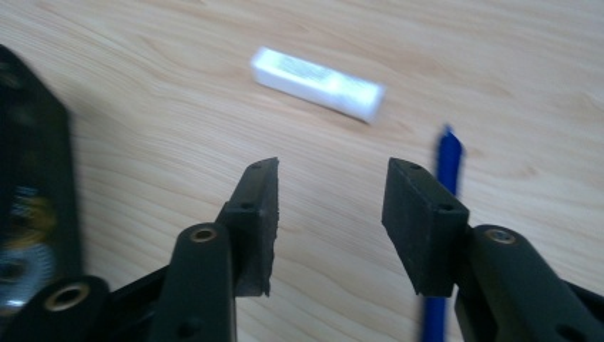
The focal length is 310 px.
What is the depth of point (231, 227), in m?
0.07
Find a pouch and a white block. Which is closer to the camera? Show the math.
Pouch: at (29, 193), depth ≈ 16.6 cm
White block: at (318, 84), depth ≈ 20.1 cm
Comparison: 16.6 < 20.1
Closer: pouch
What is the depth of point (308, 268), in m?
0.17
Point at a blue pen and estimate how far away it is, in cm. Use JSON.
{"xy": [448, 160], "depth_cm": 18.8}
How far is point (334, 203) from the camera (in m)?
0.18
